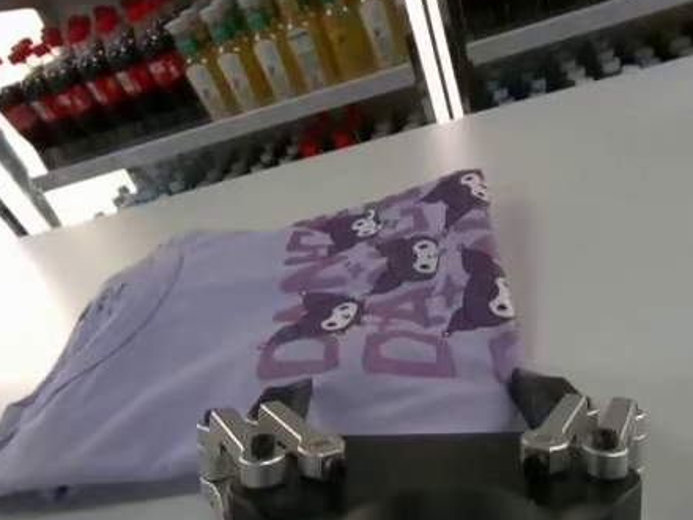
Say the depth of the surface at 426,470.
roughly 155 mm
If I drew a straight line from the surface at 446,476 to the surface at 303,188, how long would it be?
roughly 350 mm
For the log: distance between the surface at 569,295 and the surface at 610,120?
roughly 195 mm
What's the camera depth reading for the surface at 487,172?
roughly 376 mm
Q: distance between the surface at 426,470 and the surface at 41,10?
roughly 1611 mm
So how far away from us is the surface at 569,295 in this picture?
roughly 248 mm
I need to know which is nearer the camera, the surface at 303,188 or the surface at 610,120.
the surface at 610,120
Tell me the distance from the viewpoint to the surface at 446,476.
roughly 151 mm
